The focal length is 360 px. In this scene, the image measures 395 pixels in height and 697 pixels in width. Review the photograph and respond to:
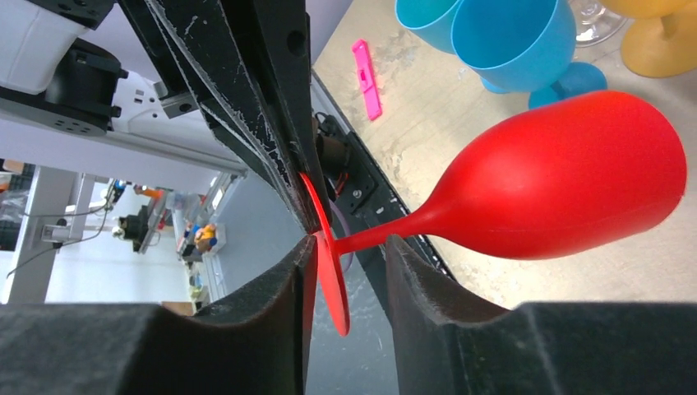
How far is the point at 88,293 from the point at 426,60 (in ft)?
9.709

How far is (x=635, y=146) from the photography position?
13.8 centimetres

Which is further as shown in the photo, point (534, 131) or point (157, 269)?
point (157, 269)

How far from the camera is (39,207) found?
928mm

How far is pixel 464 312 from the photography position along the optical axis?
0.069 meters

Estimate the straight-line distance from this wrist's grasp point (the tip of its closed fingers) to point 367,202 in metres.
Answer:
0.416

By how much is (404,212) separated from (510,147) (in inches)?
14.11

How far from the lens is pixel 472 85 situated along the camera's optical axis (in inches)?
18.34

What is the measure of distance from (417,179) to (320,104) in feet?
0.984

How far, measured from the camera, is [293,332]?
0.095 m

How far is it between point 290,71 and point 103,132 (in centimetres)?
38.5

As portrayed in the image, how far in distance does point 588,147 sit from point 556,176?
0.017 meters

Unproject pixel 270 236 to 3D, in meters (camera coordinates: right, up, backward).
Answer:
(-0.177, -0.069, -0.749)

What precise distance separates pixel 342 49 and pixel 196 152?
39.4cm

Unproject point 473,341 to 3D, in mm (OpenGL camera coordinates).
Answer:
(15, -18, -46)

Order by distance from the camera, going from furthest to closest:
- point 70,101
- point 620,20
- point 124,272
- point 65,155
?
point 124,272, point 65,155, point 70,101, point 620,20

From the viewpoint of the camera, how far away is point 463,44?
29.8 cm

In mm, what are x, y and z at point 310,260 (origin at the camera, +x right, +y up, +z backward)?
(-16, -20, -128)

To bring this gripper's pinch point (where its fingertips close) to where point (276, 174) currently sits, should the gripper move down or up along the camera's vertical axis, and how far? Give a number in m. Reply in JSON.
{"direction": "up", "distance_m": 0.027}

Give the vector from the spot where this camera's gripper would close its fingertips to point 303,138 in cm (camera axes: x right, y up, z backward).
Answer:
(-2.0, 4.2, -0.1)

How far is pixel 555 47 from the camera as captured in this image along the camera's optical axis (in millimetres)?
255

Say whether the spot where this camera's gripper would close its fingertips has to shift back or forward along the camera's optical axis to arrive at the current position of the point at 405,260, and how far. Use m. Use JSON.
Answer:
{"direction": "back", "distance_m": 0.040}

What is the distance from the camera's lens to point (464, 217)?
15.9 cm

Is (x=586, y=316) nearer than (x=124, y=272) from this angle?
Yes

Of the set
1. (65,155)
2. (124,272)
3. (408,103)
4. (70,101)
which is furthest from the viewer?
(124,272)

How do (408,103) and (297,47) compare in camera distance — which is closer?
(297,47)

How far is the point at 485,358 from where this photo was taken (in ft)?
0.160
